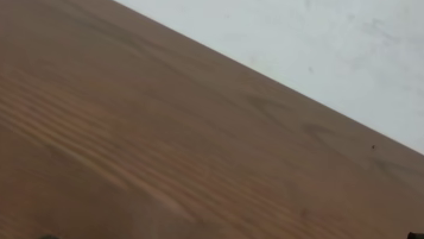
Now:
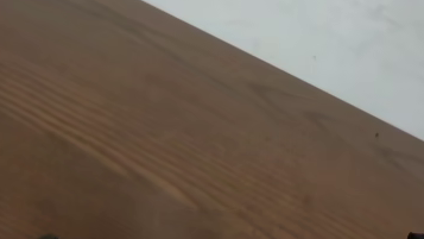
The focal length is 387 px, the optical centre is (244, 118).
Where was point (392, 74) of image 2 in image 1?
[388, 87]
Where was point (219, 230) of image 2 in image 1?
out of view
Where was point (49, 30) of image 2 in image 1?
[49, 44]
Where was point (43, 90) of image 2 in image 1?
[43, 104]
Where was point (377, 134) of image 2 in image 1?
[373, 147]
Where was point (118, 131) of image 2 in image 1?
[117, 144]
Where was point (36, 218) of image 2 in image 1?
[35, 231]
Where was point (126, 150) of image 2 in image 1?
[125, 163]
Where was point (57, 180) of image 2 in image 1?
[56, 192]
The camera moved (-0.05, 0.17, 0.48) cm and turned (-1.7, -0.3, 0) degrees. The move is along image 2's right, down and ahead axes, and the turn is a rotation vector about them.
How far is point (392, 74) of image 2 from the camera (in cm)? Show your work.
In image 1: (388, 87)
Lens distortion: small
Corrected for the turn = (388, 87) rotated by (1.7, 0.3, 0) degrees = (391, 75)
Parallax in x = 391 - 392 = -1 px, too small to triangulate
Depth by eye ~ 58.8 cm
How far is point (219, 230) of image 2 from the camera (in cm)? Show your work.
In image 1: out of view, so can't triangulate
Depth by eye ~ 30.9 cm
